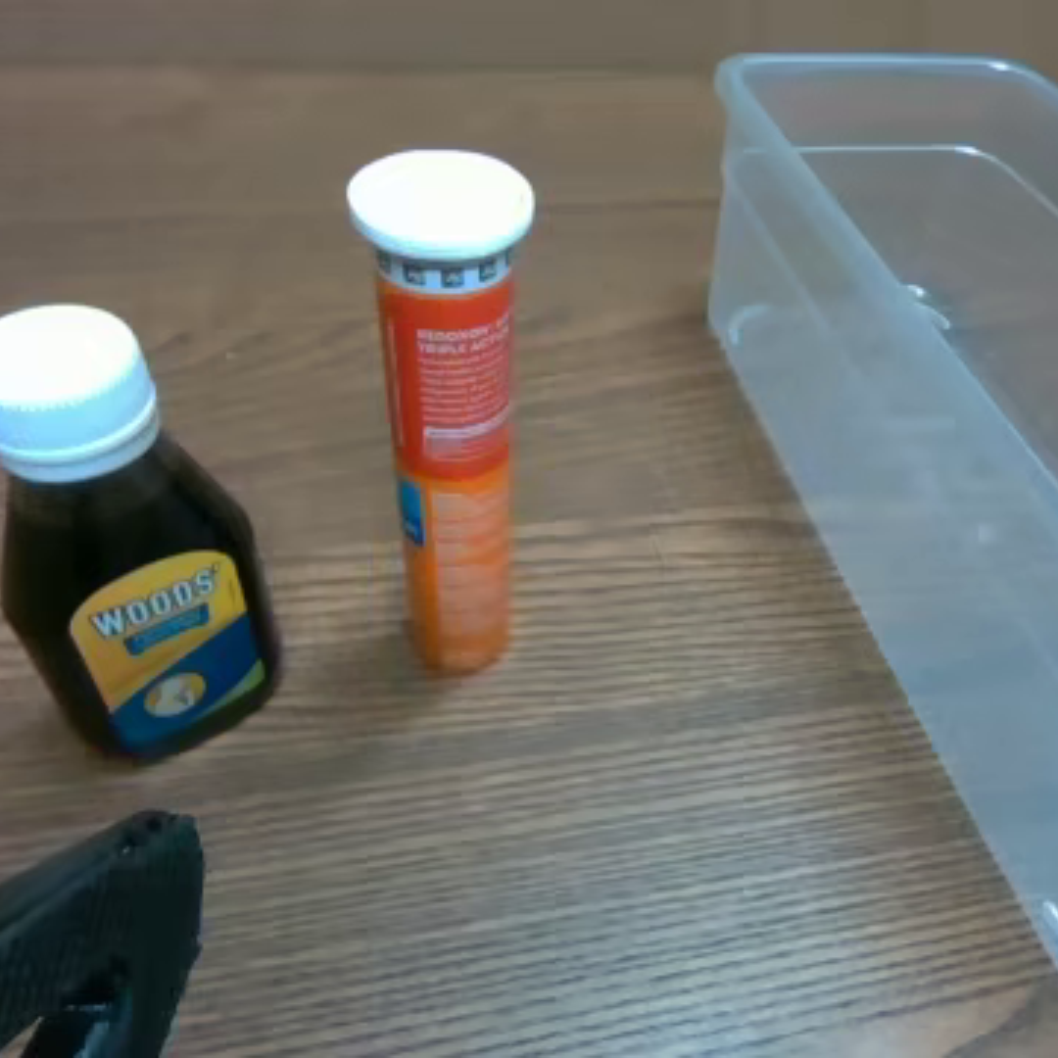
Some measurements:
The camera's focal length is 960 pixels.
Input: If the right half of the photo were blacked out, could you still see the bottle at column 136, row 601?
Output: Yes
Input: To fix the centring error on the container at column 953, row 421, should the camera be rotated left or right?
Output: Right
